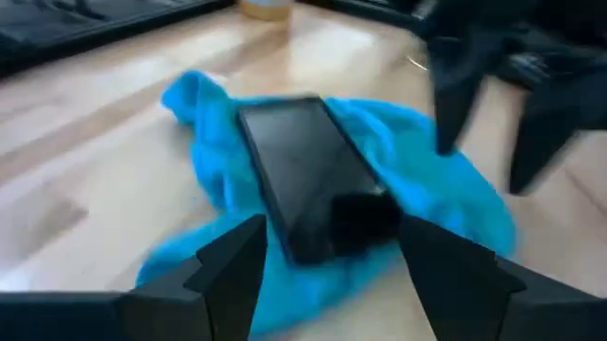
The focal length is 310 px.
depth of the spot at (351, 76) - 38.7 centimetres
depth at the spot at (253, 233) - 8.7 centimetres
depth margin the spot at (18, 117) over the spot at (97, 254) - 8.1 centimetres
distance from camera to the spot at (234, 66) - 36.8 centimetres
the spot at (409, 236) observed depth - 9.8 centimetres
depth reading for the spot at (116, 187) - 20.7 centimetres
